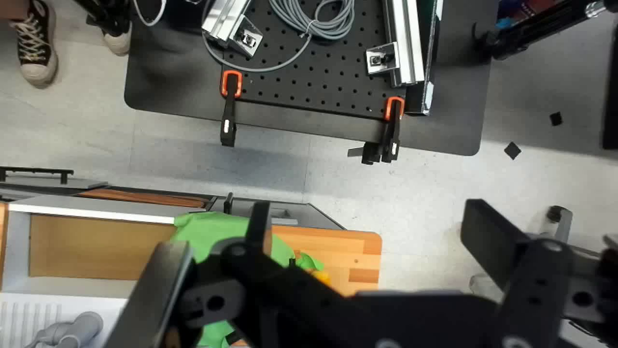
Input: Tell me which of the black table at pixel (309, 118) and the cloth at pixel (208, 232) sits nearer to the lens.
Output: the black table
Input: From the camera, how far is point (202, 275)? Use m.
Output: 0.111 m
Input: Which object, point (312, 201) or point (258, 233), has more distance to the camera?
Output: point (312, 201)
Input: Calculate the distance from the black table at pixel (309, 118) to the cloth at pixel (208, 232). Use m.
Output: 0.311 m
